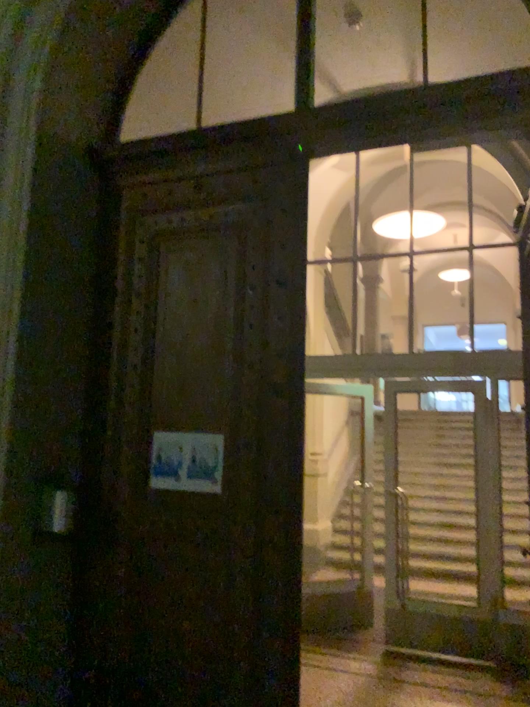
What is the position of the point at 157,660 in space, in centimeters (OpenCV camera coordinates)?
(-55, 161, 303)

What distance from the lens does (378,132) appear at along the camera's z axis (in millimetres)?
2855

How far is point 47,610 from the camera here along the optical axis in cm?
296

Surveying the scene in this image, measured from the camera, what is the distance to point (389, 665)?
452 centimetres

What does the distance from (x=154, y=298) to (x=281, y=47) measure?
7.98 feet

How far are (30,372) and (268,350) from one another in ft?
3.90

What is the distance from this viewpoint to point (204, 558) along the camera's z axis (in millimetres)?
3012

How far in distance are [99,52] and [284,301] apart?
1791 millimetres

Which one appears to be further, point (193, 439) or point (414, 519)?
point (414, 519)

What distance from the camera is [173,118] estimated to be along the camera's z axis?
4129 millimetres

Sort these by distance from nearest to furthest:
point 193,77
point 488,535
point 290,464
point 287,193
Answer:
point 290,464 < point 287,193 < point 193,77 < point 488,535

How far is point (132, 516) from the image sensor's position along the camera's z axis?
126 inches

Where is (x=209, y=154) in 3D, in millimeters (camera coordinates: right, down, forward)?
(-299, -1058, 3273)

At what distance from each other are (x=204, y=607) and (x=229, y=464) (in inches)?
28.5

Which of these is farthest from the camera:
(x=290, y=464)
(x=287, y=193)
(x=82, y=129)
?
(x=82, y=129)

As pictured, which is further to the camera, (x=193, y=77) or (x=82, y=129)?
(x=193, y=77)

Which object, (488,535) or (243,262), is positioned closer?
(243,262)

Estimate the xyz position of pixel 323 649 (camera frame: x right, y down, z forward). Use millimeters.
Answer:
(481, 2469, 4816)

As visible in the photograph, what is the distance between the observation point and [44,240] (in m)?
3.08

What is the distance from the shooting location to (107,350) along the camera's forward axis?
3.38 m

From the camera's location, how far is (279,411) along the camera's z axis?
2.96m

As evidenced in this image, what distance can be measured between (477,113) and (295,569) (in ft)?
7.54

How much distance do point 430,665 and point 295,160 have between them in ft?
12.6
